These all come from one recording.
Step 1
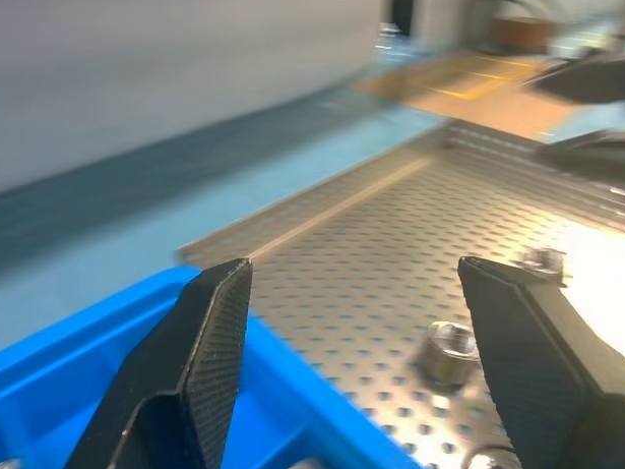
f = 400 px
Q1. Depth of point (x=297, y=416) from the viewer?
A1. about 0.185 m

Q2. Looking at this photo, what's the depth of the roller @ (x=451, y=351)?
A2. about 0.237 m

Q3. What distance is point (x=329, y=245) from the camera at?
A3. about 0.360 m

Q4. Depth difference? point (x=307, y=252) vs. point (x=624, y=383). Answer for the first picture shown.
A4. about 0.295 m

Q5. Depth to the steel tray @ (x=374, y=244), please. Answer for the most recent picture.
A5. about 0.360 m

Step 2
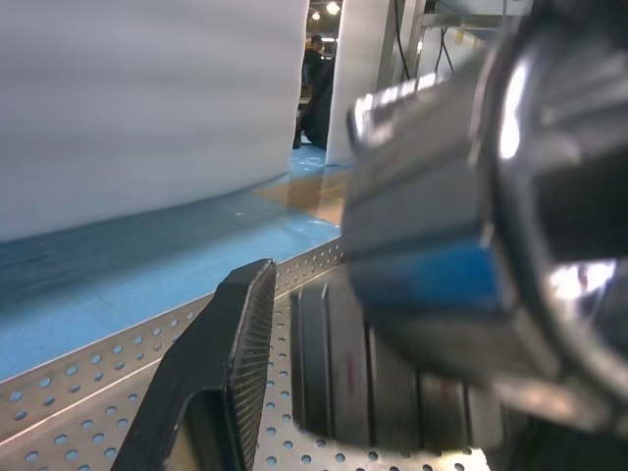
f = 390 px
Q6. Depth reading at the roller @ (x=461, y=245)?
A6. about 0.050 m

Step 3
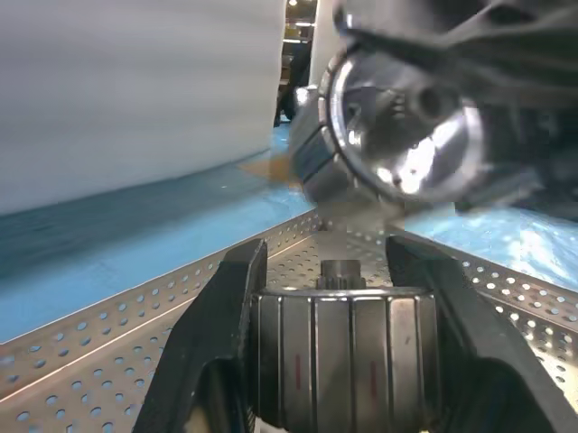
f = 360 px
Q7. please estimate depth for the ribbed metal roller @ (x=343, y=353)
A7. about 0.064 m

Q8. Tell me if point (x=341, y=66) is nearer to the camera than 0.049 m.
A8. no

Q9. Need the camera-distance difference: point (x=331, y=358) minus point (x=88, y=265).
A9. about -0.291 m

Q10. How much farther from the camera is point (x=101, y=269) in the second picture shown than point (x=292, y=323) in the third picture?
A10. 0.338 m

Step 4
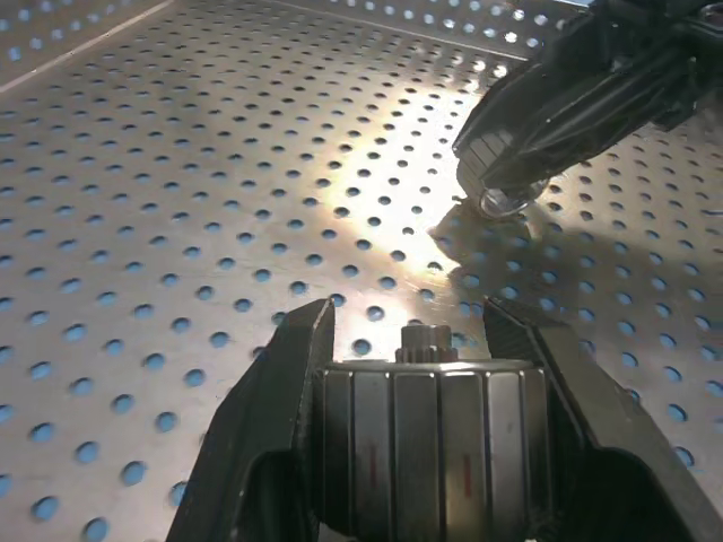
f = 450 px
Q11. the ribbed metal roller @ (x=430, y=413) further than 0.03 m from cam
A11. yes

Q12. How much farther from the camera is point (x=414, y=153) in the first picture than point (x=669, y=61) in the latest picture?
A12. 0.355 m

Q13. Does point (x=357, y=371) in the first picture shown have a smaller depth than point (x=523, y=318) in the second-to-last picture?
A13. yes

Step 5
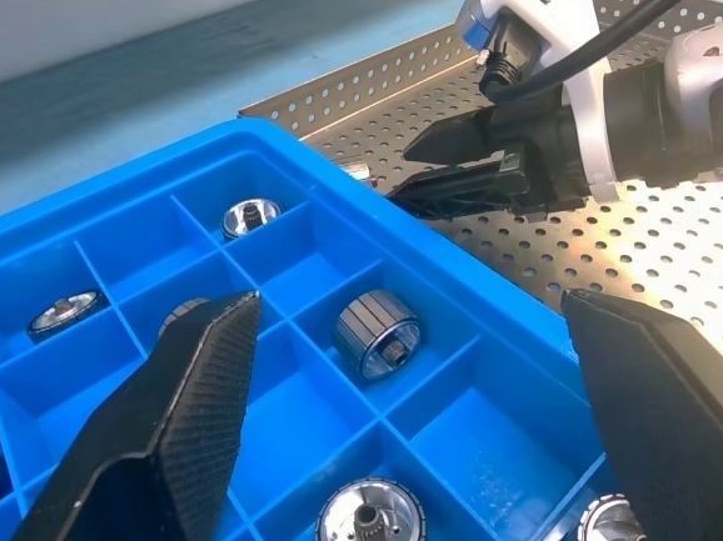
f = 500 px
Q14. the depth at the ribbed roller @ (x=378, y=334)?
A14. about 0.194 m

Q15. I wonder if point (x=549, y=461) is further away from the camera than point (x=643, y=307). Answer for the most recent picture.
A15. yes

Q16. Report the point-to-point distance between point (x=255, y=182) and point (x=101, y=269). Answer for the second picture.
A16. about 0.386 m

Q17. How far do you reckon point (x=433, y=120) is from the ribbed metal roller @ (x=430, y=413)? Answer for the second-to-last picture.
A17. about 0.211 m

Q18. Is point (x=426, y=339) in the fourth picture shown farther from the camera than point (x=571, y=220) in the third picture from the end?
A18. no

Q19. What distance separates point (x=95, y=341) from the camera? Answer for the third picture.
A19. about 0.262 m

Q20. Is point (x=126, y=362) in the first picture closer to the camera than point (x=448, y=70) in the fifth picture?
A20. yes

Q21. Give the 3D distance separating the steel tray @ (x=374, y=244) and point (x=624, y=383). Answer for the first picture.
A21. about 0.302 m

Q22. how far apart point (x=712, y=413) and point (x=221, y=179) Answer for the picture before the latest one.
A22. about 0.206 m

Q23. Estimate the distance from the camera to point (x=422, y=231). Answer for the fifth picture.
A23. about 0.202 m

